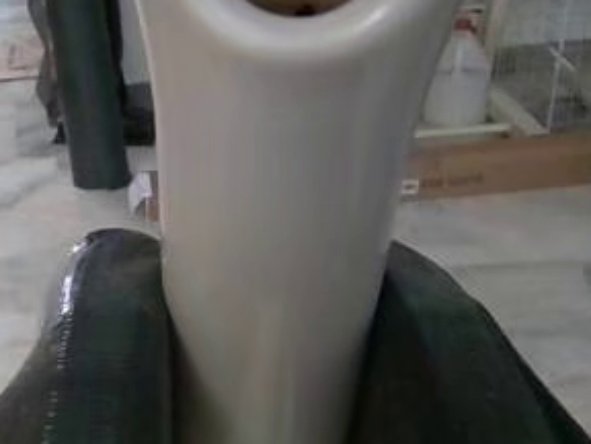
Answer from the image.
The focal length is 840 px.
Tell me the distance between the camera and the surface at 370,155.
2.6 inches

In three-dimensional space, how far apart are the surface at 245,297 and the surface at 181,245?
0.3 inches

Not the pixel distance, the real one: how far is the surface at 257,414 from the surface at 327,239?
0.9 inches

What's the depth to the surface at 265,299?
2.8 inches

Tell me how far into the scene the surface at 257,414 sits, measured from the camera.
3.2 inches

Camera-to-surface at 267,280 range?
2.8 inches

